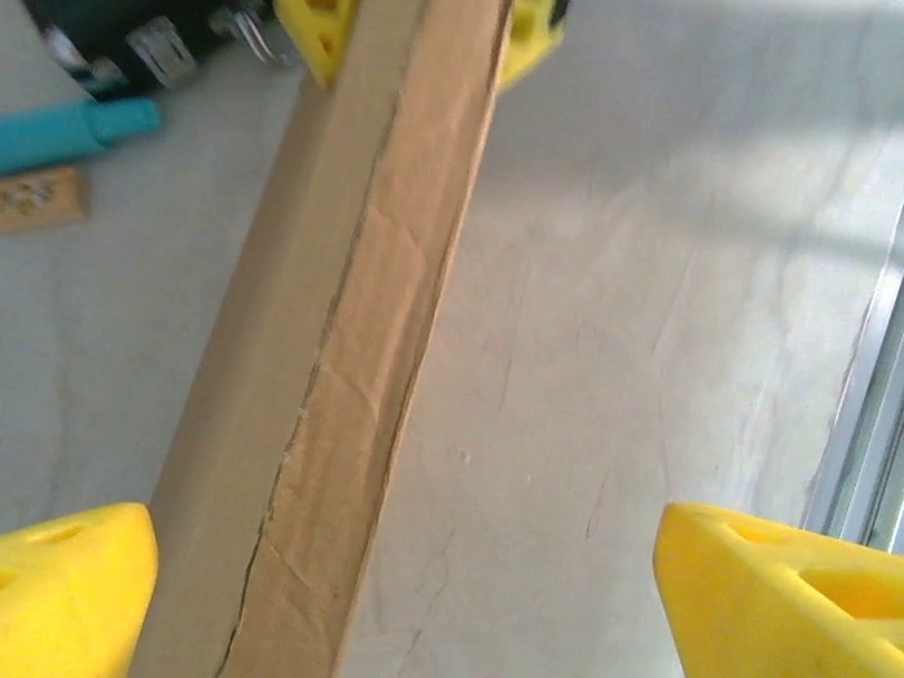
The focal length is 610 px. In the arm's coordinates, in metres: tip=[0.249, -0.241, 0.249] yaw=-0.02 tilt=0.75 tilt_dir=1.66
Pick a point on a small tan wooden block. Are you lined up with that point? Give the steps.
Small tan wooden block: pixel (47, 198)
Spot straight below the gripper: (451, 506)
Offset right in the picture ≈ -0.236 m
Offset up in the picture ≈ 0.177 m
Picture right, in the arm's axes = (cos(yaw), sin(yaw)) = (cos(-0.02), sin(-0.02)) = (1.000, -0.020)
Picture up, in the arm's axes = (-sin(yaw), cos(yaw)) = (0.020, 1.000)
Move = offset right * picture right + offset up * picture up = -0.236 * (1.000, -0.020) + 0.177 * (0.020, 1.000) = (-0.232, 0.182) m
Goal = tip + move = (0.249, -0.241) + (-0.232, 0.182) = (0.017, -0.059) m
Distance to move = sqrt((-0.232)^2 + 0.182^2) = 0.295 m
Lined up (within 0.02 m)? 0.295 >= 0.02, so no
